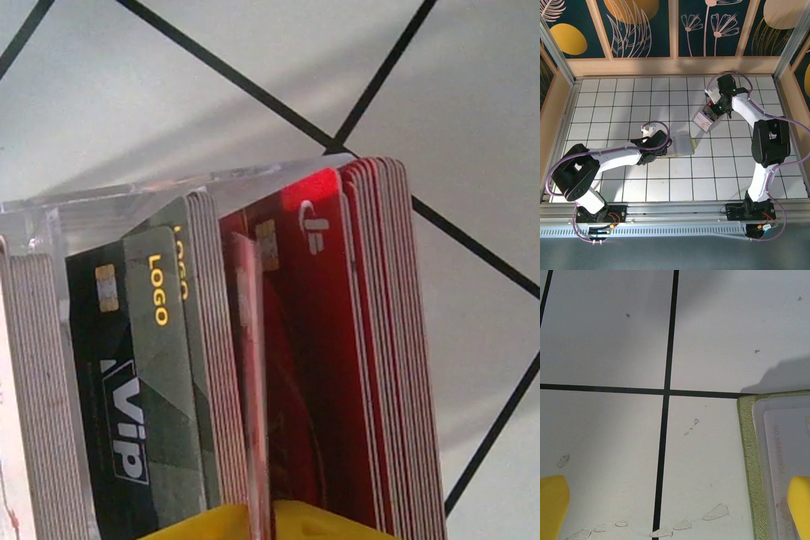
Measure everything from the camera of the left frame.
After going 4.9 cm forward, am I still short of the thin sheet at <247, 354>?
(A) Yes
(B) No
B

